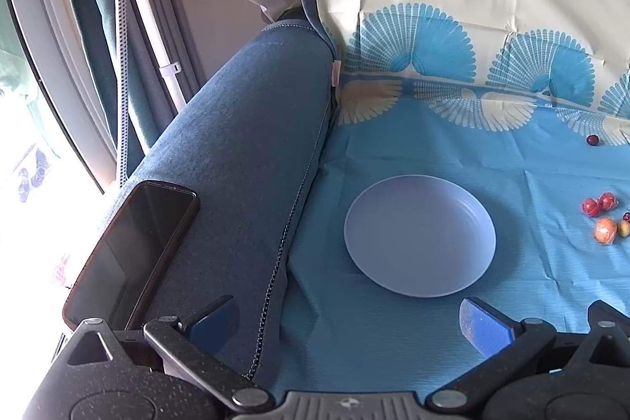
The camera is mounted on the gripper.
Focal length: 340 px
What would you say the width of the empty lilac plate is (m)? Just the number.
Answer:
0.195
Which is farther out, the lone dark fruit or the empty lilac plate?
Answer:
lone dark fruit
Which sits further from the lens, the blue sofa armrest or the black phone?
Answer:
blue sofa armrest
